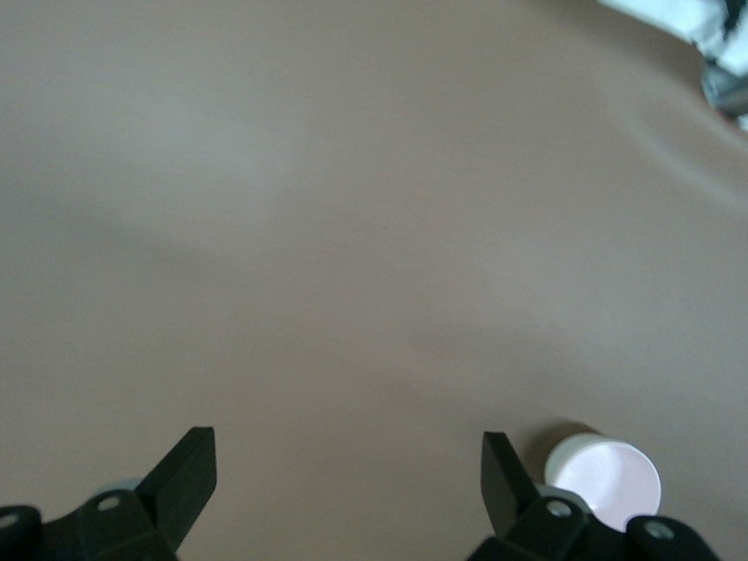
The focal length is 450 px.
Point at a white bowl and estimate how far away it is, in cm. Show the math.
Pixel: (611, 473)
Edge pixels: (560, 443), (655, 510)
Span in the image = √((655 − 560)² + (510 − 443)²) = 116 px
True span ≈ 12.7 cm
Distance from the camera = focal length × true span / span in the image = 450 × 12.7 / 116 = 49.3 cm
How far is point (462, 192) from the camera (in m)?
0.506
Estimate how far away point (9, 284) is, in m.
0.502
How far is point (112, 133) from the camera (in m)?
0.490
